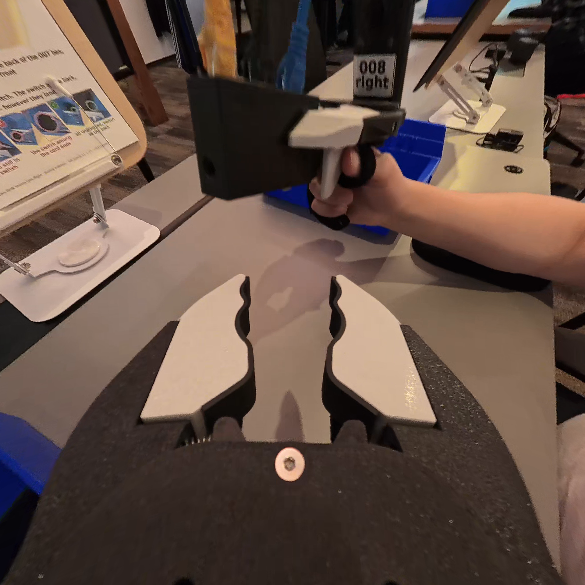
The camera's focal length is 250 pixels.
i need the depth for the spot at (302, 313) 0.334 m
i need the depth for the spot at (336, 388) 0.070 m
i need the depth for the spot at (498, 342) 0.295 m
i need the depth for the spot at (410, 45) 1.250 m
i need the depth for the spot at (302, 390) 0.274 m
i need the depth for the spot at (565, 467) 0.275 m
